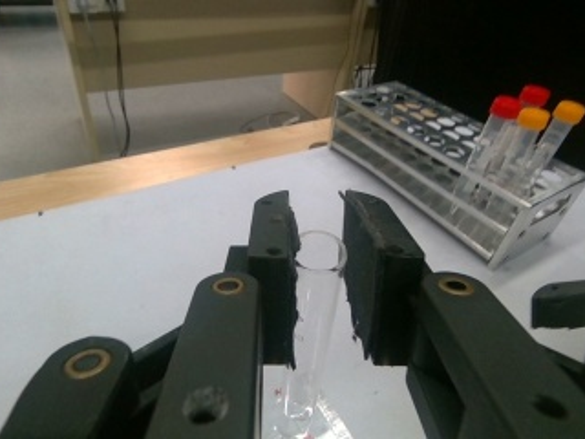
Question: Compute the depth of the spot at pixel (456, 79) in camera coordinates.
Answer: Depth: 1.30 metres.

Question: i need the depth for the spot at pixel (55, 269)
Answer: I'd estimate 0.31 metres.

Question: Does the spot at pixel (238, 66) sit beyond the 4 metres mark from the camera? Yes or no?
Answer: No.

Question: How far away does the spot at pixel (509, 138) sit from the point where this was shot?
Answer: Somewhere near 0.34 metres.

